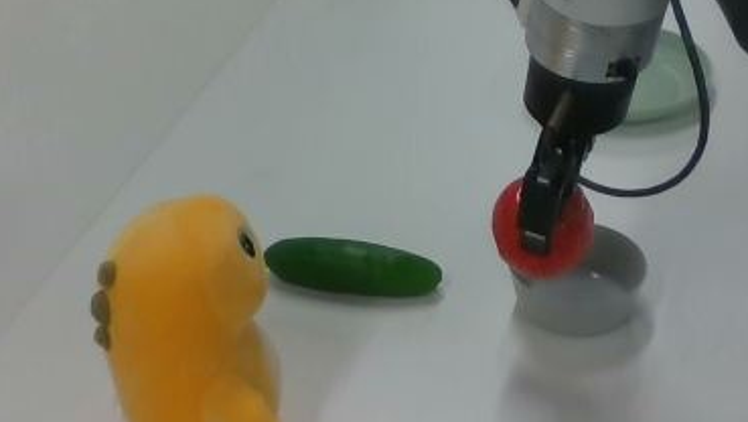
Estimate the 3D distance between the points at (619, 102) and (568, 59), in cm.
6.0
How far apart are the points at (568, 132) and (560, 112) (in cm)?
1.8
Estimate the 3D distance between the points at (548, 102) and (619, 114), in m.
0.05
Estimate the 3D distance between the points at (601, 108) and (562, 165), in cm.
5.4
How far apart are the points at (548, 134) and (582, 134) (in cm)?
2.4
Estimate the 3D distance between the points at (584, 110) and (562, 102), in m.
0.02
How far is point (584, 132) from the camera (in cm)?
85.8
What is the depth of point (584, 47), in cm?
79.7
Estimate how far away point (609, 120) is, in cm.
85.4
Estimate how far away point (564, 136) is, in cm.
86.2
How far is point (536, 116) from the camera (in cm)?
86.9
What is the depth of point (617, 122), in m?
0.86
